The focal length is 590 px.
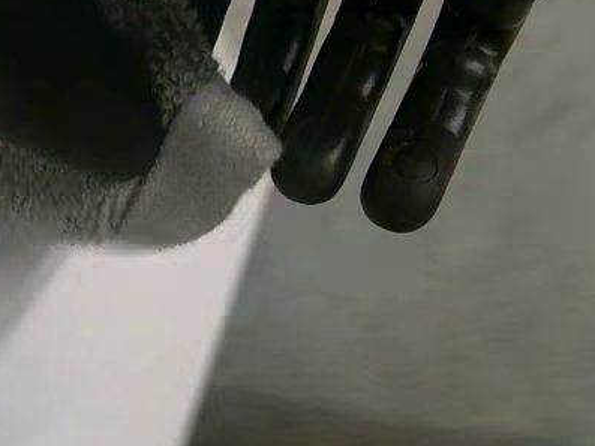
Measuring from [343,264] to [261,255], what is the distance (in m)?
0.101

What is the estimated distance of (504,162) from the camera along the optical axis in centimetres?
64.1

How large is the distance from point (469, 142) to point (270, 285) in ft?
0.967

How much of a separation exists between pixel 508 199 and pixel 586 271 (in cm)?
12.5

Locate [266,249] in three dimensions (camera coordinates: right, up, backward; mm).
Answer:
(-40, -32, -730)

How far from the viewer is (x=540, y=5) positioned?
55.3 centimetres

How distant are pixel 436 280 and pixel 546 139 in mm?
200

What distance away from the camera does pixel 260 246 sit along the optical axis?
728mm

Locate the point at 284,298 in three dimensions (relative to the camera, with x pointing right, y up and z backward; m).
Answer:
(-0.019, -0.097, -0.769)

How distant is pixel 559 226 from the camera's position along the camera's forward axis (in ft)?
2.202

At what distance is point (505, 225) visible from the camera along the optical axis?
67.9 cm

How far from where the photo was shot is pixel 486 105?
23.91 inches

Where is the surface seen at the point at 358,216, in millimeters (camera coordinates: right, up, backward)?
(68, 8, -693)

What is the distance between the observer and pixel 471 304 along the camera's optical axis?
736mm

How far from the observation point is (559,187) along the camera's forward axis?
0.649 metres

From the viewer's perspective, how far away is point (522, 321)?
73.9 cm
